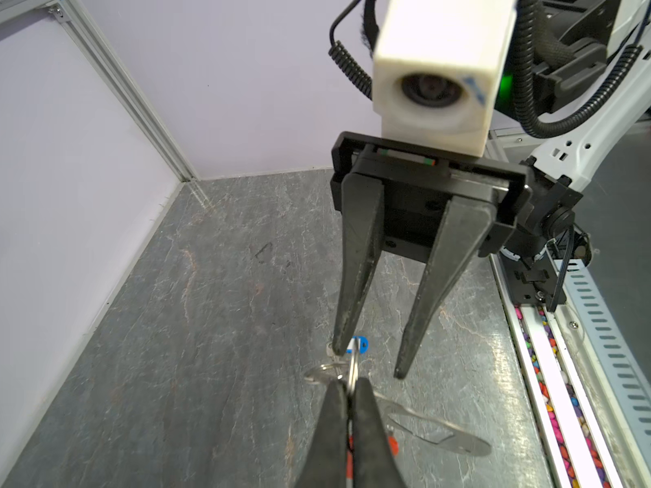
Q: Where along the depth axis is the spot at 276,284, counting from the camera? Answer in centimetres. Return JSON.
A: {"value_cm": 50.4}
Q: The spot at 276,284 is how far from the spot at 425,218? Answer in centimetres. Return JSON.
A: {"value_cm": 39.0}
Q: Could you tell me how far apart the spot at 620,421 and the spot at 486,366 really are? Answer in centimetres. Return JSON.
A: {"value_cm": 14.2}
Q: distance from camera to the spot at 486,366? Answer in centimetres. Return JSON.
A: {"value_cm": 35.1}
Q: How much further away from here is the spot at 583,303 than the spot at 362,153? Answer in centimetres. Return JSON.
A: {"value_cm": 22.1}
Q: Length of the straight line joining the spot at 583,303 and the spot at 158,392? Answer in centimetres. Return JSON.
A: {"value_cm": 63.8}
